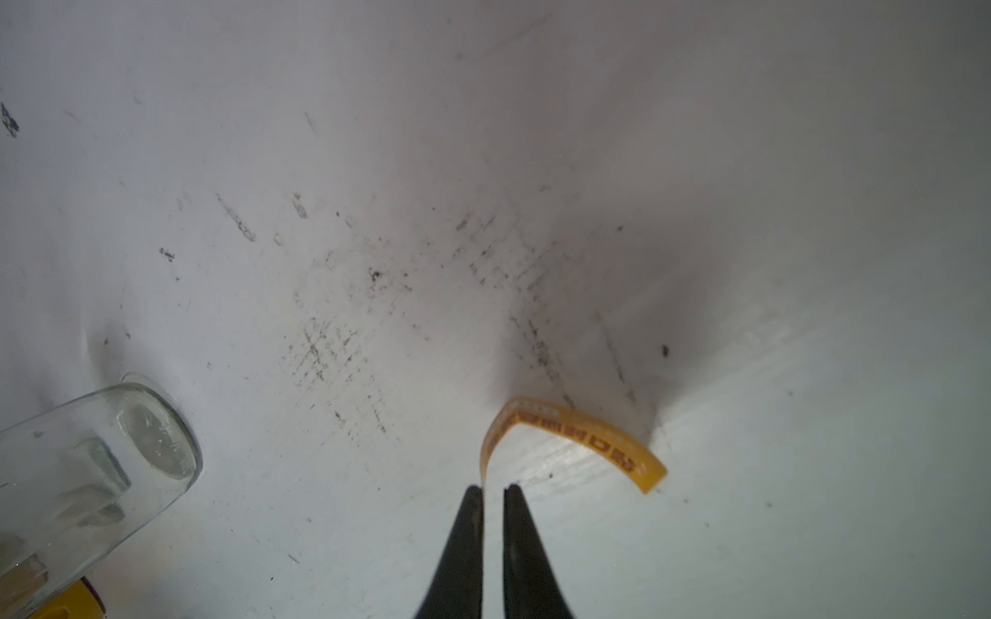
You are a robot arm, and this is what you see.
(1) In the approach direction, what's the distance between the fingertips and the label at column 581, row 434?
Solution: Approximately 1.3 cm
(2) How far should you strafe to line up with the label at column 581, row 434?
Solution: Right: 2.5 cm
